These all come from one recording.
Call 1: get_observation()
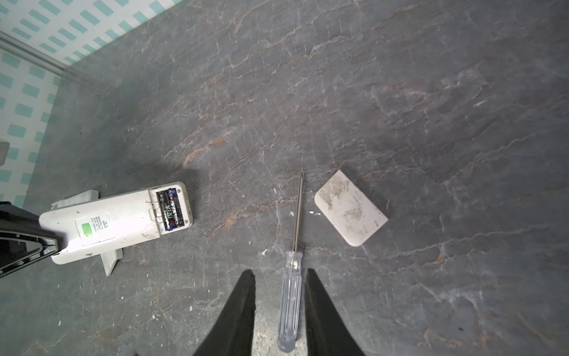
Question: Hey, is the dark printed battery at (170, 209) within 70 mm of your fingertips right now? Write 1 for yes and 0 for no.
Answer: 0

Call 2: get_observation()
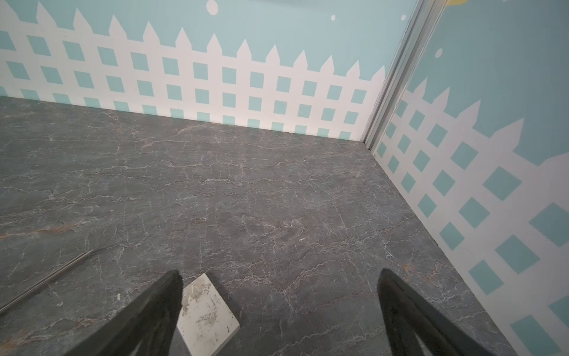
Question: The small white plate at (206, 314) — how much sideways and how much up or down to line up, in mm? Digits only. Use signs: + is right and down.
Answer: (-59, 87)

